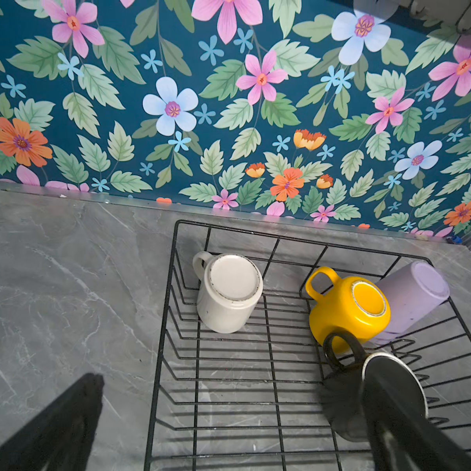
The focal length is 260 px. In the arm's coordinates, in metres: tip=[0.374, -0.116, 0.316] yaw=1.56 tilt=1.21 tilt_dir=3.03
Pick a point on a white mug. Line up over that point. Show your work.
White mug: pixel (230, 277)
Where the gripper would land: (166, 462)
Offset right in the image ≈ 0.048 m
Offset up in the image ≈ 0.176 m
Image right, in the arm's axes = (cos(yaw), sin(yaw)) = (cos(1.56), sin(1.56)) = (0.011, 1.000)
Image up, in the arm's axes = (-sin(yaw), cos(yaw)) = (-1.000, 0.011)
Move = offset right * image right + offset up * image up = 0.048 * (0.011, 1.000) + 0.176 * (-1.000, 0.011) = (-0.175, 0.050) m
Goal = tip + move = (0.374, -0.116) + (-0.175, 0.050) = (0.199, -0.066) m
Distance to move = sqrt((-0.175)^2 + 0.050^2) = 0.182 m
Already lined up (within 0.02 m)? 0.182 >= 0.02, so no
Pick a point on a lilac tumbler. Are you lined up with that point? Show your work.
Lilac tumbler: pixel (416, 288)
Where the gripper would land: (166, 462)
Offset right in the image ≈ 0.303 m
Offset up in the image ≈ 0.167 m
Image right, in the arm's axes = (cos(yaw), sin(yaw)) = (cos(1.56), sin(1.56)) = (0.011, 1.000)
Image up, in the arm's axes = (-sin(yaw), cos(yaw)) = (-1.000, 0.011)
Move = offset right * image right + offset up * image up = 0.303 * (0.011, 1.000) + 0.167 * (-1.000, 0.011) = (-0.164, 0.305) m
Goal = tip + move = (0.374, -0.116) + (-0.164, 0.305) = (0.210, 0.189) m
Distance to move = sqrt((-0.164)^2 + 0.305^2) = 0.346 m
Lined up (within 0.02 m)? 0.346 >= 0.02, so no
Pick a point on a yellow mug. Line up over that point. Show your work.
Yellow mug: pixel (353, 308)
Where the gripper would land: (166, 462)
Offset right in the image ≈ 0.212 m
Offset up in the image ≈ 0.142 m
Image right, in the arm's axes = (cos(yaw), sin(yaw)) = (cos(1.56), sin(1.56)) = (0.011, 1.000)
Image up, in the arm's axes = (-sin(yaw), cos(yaw)) = (-1.000, 0.011)
Move = offset right * image right + offset up * image up = 0.212 * (0.011, 1.000) + 0.142 * (-1.000, 0.011) = (-0.140, 0.214) m
Goal = tip + move = (0.374, -0.116) + (-0.140, 0.214) = (0.234, 0.098) m
Distance to move = sqrt((-0.140)^2 + 0.214^2) = 0.256 m
Already lined up (within 0.02 m)? 0.256 >= 0.02, so no
